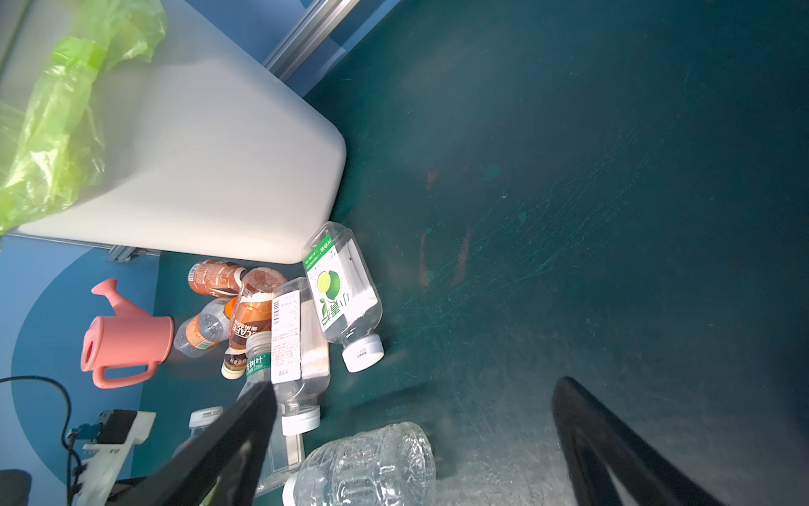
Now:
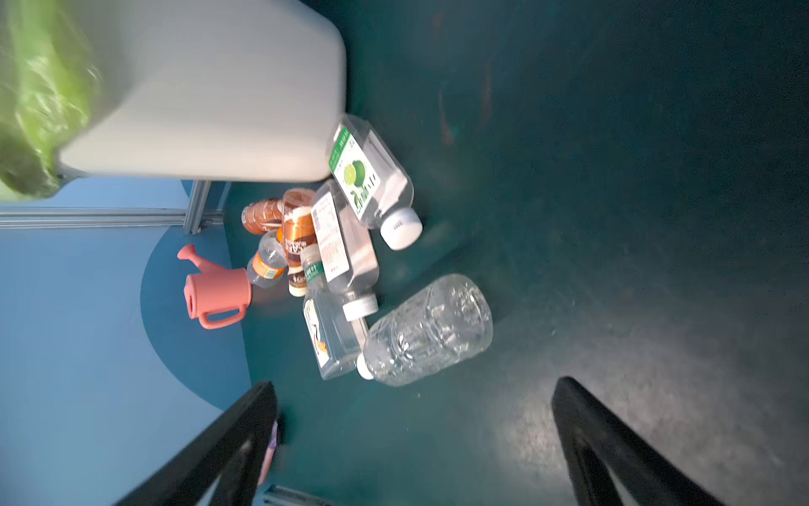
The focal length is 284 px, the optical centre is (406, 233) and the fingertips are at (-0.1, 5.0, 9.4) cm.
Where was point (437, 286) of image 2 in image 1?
[390, 435]
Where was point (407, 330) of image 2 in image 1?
[350, 480]
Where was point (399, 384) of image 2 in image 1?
out of view
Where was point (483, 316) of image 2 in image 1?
[428, 474]
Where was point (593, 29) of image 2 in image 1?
[551, 248]
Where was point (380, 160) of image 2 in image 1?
[356, 279]
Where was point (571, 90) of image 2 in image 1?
[530, 286]
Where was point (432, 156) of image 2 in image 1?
[405, 288]
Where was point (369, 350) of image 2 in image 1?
[302, 481]
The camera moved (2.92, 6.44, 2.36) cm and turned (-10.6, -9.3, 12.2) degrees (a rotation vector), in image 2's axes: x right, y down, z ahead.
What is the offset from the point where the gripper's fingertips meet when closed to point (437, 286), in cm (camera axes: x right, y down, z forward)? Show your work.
Match in image 1: (390, 435)
Lens distortion: small, but non-square pixels can throw off triangulation
Depth ≈ 22.5 cm
Right of the camera ≈ 2.5 cm
Down from the camera ≈ 3.9 cm
From the fingertips = (right, down, depth) - fingertips = (2.5, 3.9, 22.5) - (-0.1, 5.0, 9.4) = (2.6, -1.1, 13.1) cm
Between the fingers? no
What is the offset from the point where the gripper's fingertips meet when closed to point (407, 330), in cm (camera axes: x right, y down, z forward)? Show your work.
Match in image 1: (350, 480)
Lens distortion: small, but non-square pixels can throw off triangulation
Depth ≈ 22.9 cm
Right of the camera ≈ 0.1 cm
Down from the camera ≈ 7.4 cm
From the fingertips = (right, down, depth) - fingertips = (0.1, 7.4, 22.9) - (-0.1, 5.0, 9.4) = (0.2, 2.4, 13.5) cm
Between the fingers? no
